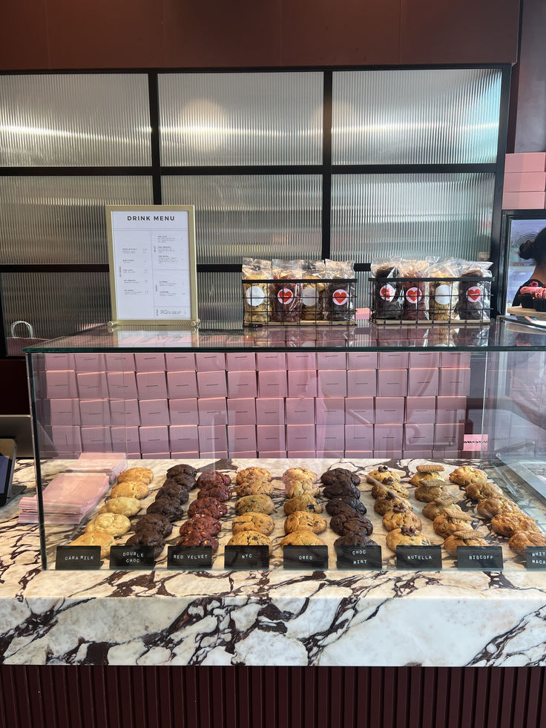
> dist the plastic bag of snacks seen at x=255, y=290 to point x=314, y=191? A rough figure will do.
around 5 feet
> So how far away from us is the stack of pink boxes seen at x=257, y=404 in this picture? A rough figure will do.
around 6 feet
> Q: distance between the stack of pink boxes seen at x=257, y=404 and the black label card seen at x=418, y=557? A rough figure will do.
around 2 feet
> Of the plastic bag of snacks seen at x=255, y=290 and the fluted glass panel seen at x=416, y=116, which is a longer way from the camera?
the fluted glass panel
> Estimate, in the real 3D scene, the distance from the drink menu sign seen at x=152, y=264 to the fluted glass panel seen at x=416, y=116. A rough figure will do.
around 6 feet
